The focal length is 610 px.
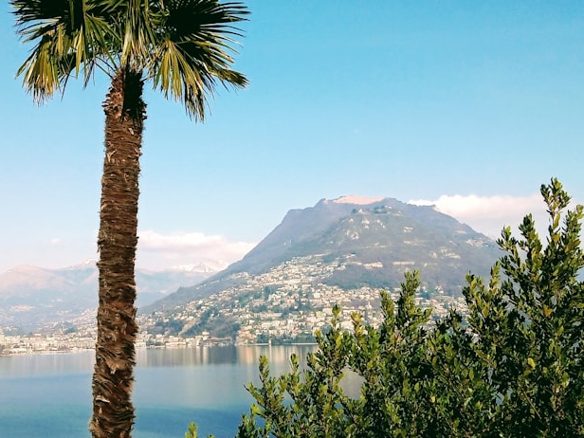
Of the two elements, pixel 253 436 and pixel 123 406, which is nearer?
pixel 123 406

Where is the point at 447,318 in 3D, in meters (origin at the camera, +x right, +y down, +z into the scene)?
(2.25, 1.44, 9.03)

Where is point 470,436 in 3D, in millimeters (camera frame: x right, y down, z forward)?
(2069, 2534, 7263)

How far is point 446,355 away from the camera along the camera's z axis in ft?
25.4

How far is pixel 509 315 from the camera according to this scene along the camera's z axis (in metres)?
8.20

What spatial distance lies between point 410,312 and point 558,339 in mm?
1978

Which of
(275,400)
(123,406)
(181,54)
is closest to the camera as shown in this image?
(123,406)

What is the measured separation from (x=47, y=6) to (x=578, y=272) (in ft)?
23.5

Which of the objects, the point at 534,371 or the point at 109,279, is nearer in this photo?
the point at 109,279

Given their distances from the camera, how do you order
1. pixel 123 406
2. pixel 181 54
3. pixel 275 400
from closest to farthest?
1. pixel 123 406
2. pixel 181 54
3. pixel 275 400

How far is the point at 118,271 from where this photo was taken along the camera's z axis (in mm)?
5554

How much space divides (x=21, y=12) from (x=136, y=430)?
186ft

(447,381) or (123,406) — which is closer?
(123,406)

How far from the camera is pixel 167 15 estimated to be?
632cm

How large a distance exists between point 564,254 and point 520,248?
21.3 inches

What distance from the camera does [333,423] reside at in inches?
298

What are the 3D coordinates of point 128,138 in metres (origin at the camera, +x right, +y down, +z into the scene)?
(-1.64, -0.80, 6.00)

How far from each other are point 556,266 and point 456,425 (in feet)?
7.84

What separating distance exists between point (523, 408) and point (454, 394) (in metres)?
0.81

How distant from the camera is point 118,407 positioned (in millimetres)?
5393

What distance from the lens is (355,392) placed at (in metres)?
71.1

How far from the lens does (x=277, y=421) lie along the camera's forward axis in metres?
7.68

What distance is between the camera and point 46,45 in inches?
248
